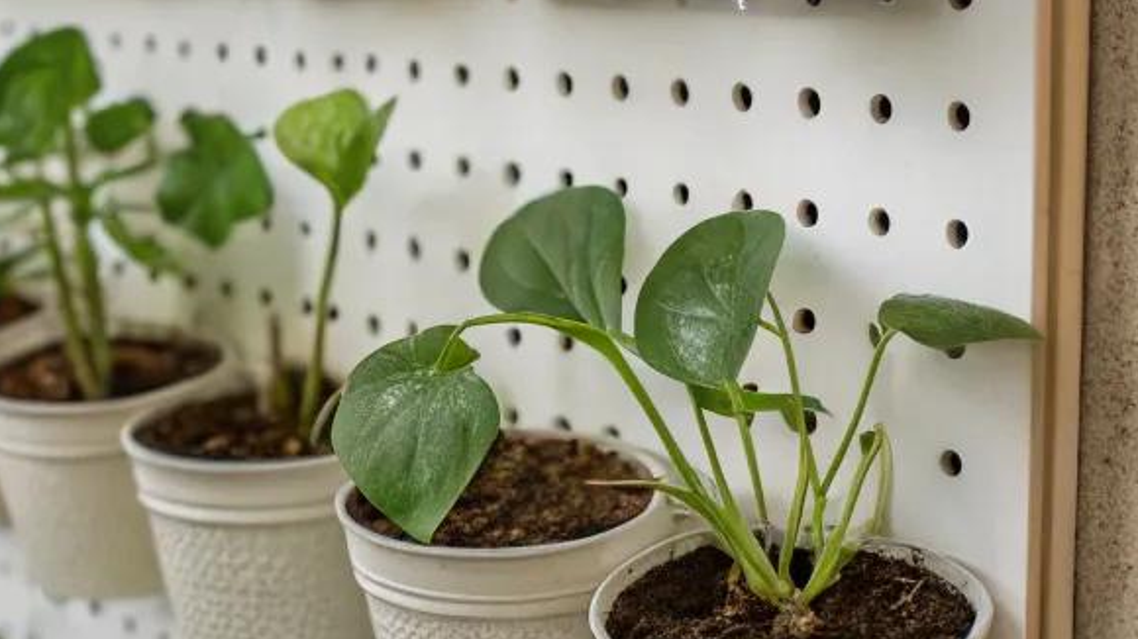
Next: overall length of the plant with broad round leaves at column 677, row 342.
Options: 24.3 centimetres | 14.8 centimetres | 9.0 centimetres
14.8 centimetres
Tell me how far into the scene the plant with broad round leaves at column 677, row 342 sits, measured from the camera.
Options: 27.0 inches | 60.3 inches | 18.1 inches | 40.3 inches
27.0 inches
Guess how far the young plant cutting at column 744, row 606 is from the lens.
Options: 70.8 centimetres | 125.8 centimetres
70.8 centimetres
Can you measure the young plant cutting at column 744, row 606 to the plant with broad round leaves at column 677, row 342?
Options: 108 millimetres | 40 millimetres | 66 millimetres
66 millimetres
